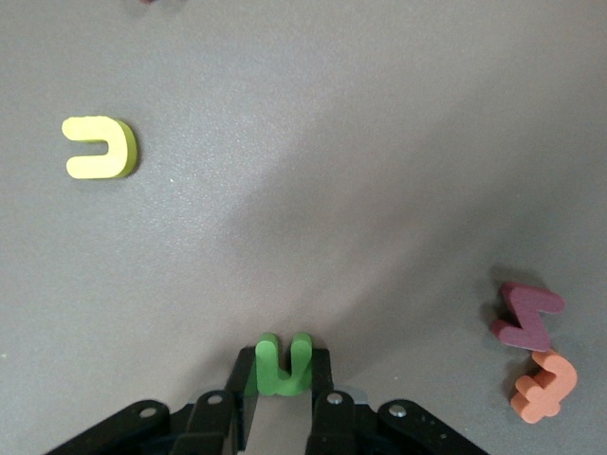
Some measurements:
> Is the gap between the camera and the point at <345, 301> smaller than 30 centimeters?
yes
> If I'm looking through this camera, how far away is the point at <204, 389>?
15.9 centimeters
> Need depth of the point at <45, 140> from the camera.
14.6 centimeters
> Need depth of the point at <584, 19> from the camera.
13.5 centimeters
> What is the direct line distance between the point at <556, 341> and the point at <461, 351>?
4.0 centimeters
